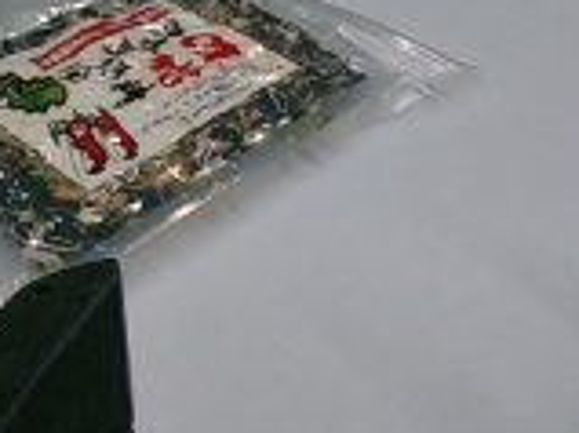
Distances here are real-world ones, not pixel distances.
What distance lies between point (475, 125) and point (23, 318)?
306mm

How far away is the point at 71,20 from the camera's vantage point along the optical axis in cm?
40.2

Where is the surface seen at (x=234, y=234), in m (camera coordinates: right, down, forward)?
(-0.020, 0.007, 0.310)

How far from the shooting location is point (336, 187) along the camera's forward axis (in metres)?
0.331

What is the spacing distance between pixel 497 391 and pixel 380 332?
0.146 ft

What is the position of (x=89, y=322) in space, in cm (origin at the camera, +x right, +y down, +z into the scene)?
(-2.1, 1.1, 8.4)

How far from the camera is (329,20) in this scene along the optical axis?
410 millimetres

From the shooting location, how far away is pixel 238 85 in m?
0.364

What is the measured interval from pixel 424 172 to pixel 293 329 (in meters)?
0.102

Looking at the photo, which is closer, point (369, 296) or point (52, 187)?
point (369, 296)

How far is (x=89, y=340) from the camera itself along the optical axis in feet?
0.275

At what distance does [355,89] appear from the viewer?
0.368 meters

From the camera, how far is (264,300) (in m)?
0.285

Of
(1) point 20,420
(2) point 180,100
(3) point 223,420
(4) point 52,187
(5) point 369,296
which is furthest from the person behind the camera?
(2) point 180,100

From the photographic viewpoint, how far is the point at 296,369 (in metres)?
0.262

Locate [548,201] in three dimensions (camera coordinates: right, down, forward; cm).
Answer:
(10.8, -0.6, 32.5)

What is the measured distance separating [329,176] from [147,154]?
0.075 metres

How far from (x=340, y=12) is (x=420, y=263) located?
6.83 inches

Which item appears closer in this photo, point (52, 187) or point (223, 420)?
point (223, 420)

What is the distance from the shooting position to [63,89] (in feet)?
1.179

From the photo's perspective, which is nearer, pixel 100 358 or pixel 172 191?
pixel 100 358

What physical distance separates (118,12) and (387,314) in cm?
22.6

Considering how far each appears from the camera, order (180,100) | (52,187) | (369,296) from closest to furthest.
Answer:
1. (369,296)
2. (52,187)
3. (180,100)
